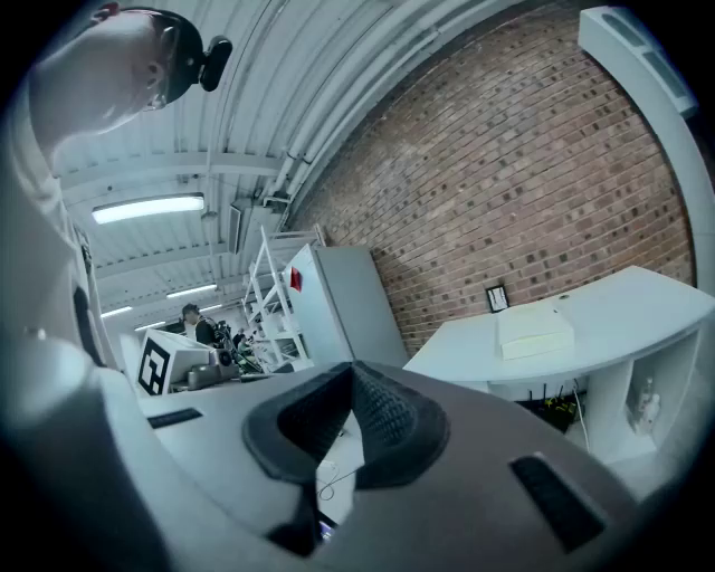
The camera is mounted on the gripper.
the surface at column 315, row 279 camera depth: 996 mm.
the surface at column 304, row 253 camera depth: 1020 mm.
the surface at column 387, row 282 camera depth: 1387 mm.
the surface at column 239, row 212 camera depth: 1821 mm.
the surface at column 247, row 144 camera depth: 1302 mm.
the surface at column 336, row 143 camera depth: 1425 mm.
